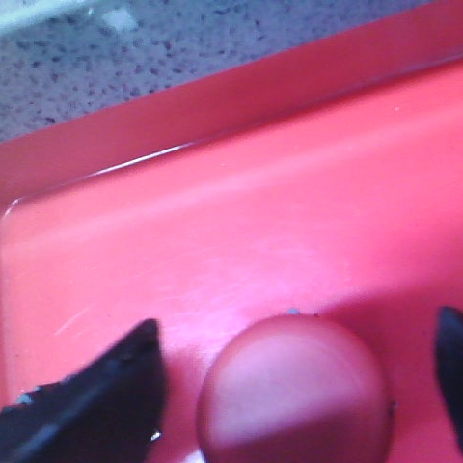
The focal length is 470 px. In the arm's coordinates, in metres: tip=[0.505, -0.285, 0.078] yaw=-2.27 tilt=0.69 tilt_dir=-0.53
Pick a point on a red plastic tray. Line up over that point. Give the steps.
Red plastic tray: at (417, 193)
Going straight down, the gripper lands at: (307, 351)
Gap right in the image ≈ 0.036 m
Gap up in the image ≈ 0.056 m
Image right, in the arm's axes = (cos(yaw), sin(yaw)) = (cos(-2.27), sin(-2.27)) = (-0.644, -0.765)
Image up, in the arm's axes = (-sin(yaw), cos(yaw)) = (0.765, -0.644)
Move = gap right × image right + gap up × image up = 0.036 × (-0.644, -0.765) + 0.056 × (0.765, -0.644) = (0.020, -0.064) m
Goal = tip + move = (0.505, -0.285) + (0.020, -0.064) = (0.525, -0.349) m
Length of the move = √(0.020² + (-0.064)²) = 0.067 m
Lined up before moving (within 0.02 m)? 0.067 ≥ 0.02, so no
